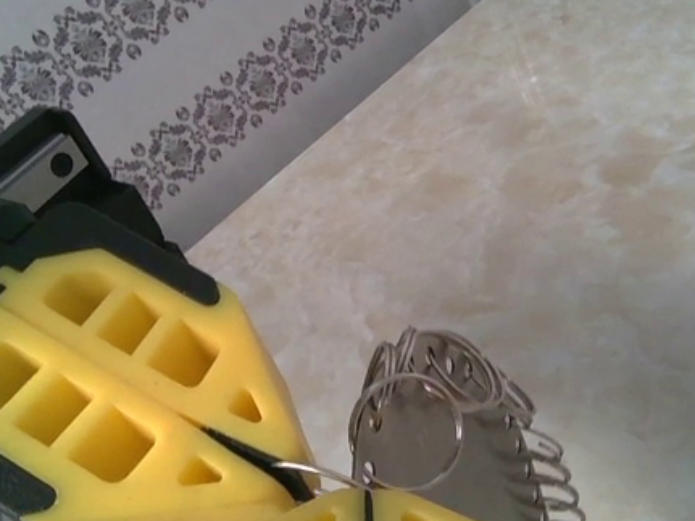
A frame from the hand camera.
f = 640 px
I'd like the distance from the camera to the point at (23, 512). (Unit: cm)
Estimated at 9.3 centimetres.

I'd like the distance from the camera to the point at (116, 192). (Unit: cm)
About 16.7 centimetres from the camera.

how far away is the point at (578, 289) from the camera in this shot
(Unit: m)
That's 0.384 metres.

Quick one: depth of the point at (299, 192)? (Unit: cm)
I'd say 64.3 centimetres.

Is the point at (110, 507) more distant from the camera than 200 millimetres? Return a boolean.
false

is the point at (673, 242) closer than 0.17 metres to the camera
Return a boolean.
false

